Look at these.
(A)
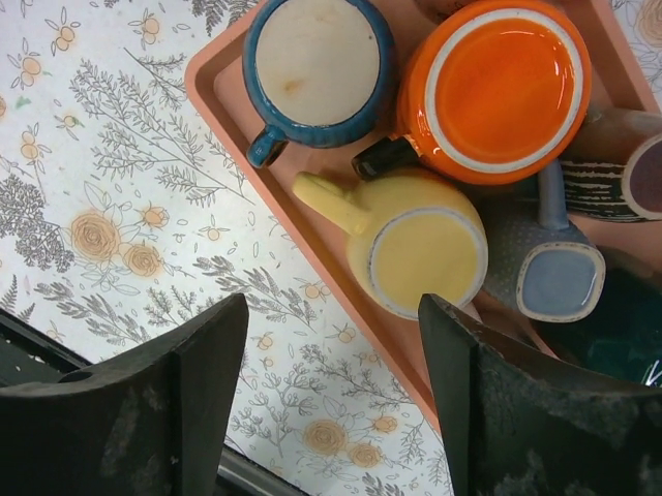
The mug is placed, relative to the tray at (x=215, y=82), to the right in this shot.
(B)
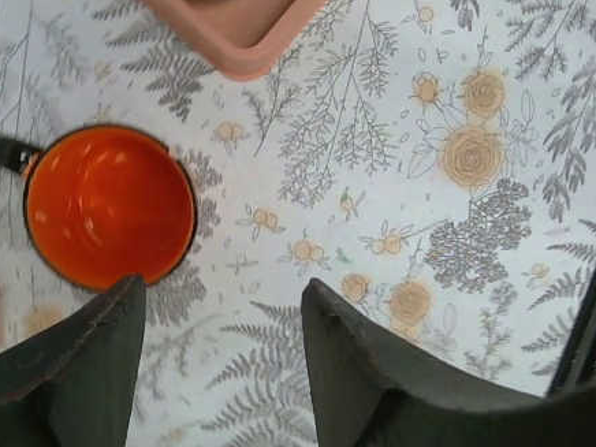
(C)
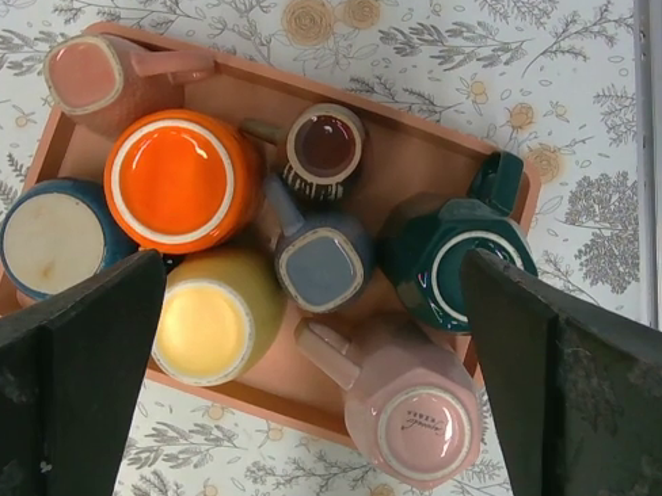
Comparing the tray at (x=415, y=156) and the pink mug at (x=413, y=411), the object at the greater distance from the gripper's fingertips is the tray.
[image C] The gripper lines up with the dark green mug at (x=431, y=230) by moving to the right.
